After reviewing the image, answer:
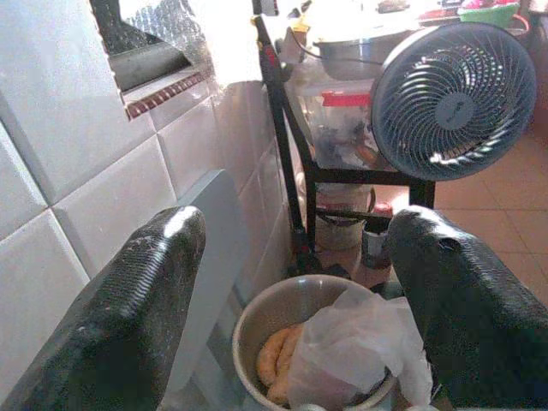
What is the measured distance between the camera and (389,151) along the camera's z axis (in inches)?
22.85

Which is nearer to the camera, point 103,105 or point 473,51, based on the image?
point 103,105

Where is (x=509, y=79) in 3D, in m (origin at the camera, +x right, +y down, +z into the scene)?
(0.349, -0.189, 0.521)

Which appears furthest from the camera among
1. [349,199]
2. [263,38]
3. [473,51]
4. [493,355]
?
[349,199]

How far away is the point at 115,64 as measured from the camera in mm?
416

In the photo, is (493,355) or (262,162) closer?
(493,355)

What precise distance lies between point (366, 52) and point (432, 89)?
337mm

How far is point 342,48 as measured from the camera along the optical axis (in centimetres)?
82.9

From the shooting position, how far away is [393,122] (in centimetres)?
56.3

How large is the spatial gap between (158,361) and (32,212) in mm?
306

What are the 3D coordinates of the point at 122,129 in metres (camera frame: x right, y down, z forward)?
(-0.179, -0.088, 0.406)

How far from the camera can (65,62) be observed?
13.14 inches

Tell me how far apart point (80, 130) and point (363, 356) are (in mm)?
464

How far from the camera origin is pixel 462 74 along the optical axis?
0.527 m

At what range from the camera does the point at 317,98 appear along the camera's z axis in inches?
33.71

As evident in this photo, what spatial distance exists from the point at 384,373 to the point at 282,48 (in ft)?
2.493

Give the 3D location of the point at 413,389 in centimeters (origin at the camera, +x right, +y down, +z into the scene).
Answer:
(22.0, 29.6, 55.8)

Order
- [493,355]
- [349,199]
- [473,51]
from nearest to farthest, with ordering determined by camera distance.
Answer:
1. [493,355]
2. [473,51]
3. [349,199]

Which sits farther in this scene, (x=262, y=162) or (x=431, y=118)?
(x=262, y=162)

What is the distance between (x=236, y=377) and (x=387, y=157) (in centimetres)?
49.1

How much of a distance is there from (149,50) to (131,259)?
0.490 metres

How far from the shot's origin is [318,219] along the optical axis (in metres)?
1.126

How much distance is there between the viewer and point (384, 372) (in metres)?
0.508
